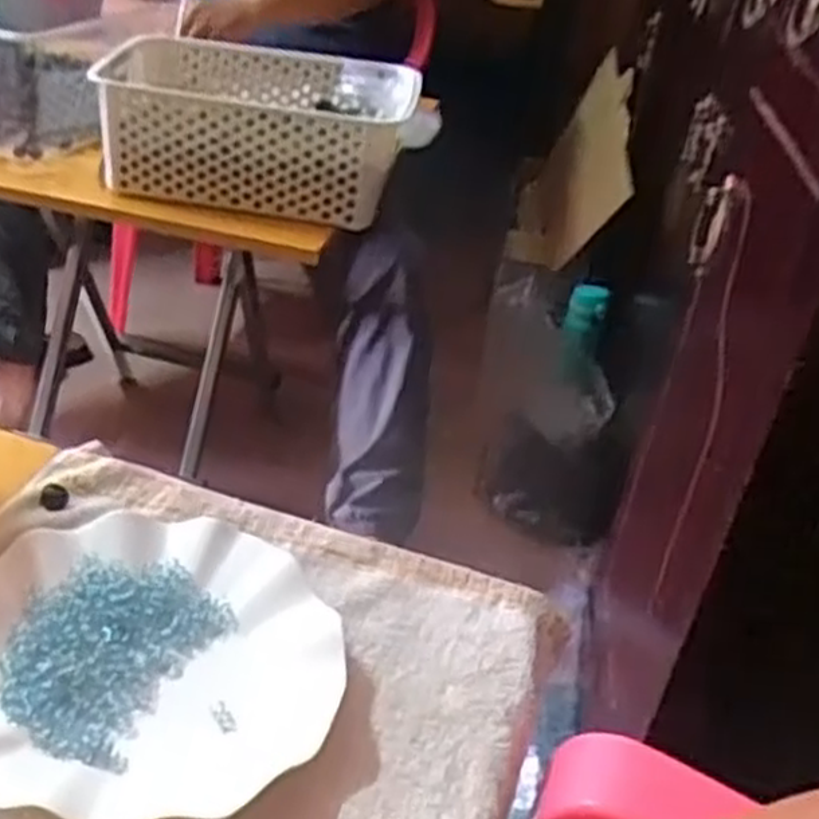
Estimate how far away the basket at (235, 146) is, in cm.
102.7
